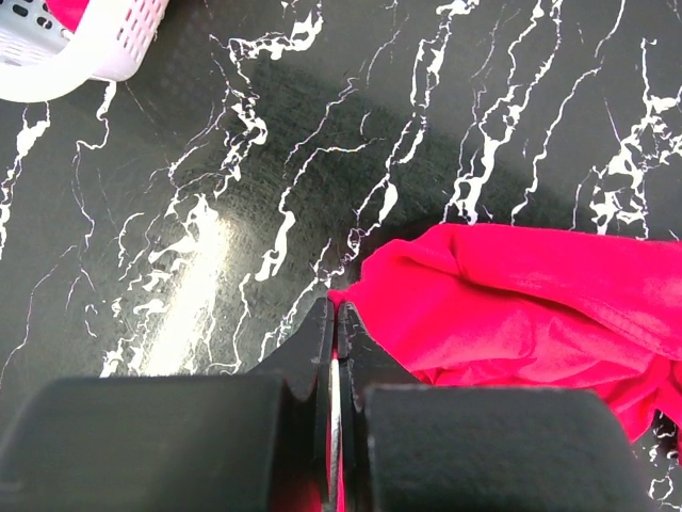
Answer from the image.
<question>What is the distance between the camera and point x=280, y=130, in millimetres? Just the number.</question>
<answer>280</answer>
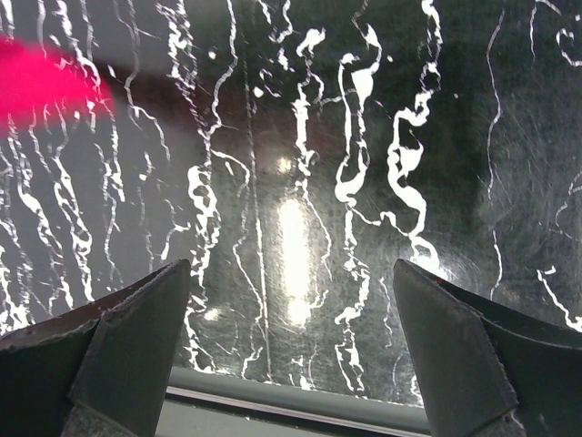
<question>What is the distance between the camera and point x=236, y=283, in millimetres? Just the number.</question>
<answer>318</answer>
